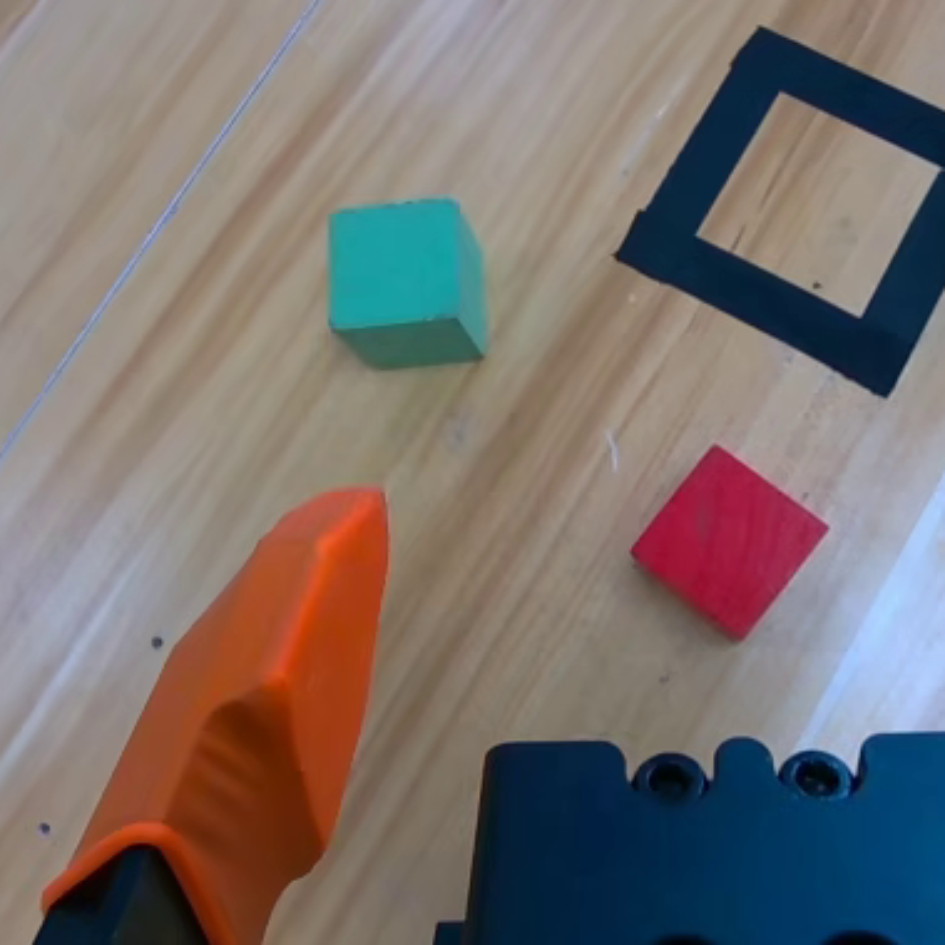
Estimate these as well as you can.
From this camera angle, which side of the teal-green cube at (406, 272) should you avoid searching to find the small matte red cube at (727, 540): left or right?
left
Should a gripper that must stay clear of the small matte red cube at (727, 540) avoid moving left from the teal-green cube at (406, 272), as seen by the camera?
no
